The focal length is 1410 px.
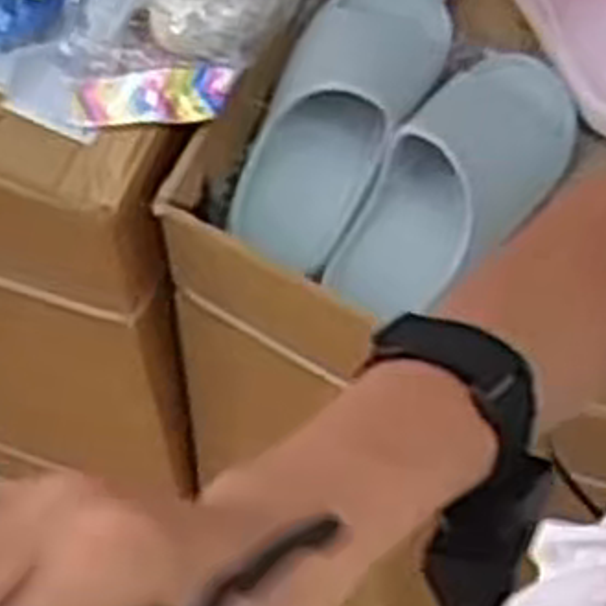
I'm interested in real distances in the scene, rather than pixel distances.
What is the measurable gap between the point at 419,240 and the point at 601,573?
1.372 feet

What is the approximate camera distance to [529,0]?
3.618 ft

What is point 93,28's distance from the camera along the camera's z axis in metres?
1.07

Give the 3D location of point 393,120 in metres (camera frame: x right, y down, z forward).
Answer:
(0.066, -0.133, 1.021)

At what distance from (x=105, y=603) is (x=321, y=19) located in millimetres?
804

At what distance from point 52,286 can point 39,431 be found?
445mm

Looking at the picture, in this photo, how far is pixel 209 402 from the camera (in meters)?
1.20

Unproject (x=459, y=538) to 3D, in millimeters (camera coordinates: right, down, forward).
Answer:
(54, 80, 484)

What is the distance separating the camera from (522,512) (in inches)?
19.09

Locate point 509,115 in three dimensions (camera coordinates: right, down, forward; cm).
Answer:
(15.6, -14.3, 106.5)

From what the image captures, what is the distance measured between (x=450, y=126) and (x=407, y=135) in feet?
0.12

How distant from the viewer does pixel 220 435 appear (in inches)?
47.94

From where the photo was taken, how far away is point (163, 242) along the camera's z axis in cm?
104.4

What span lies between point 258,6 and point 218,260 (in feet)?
0.63

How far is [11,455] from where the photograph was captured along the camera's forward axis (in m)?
1.66

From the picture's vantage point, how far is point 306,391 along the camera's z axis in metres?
1.16

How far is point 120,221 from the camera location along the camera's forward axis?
3.360ft
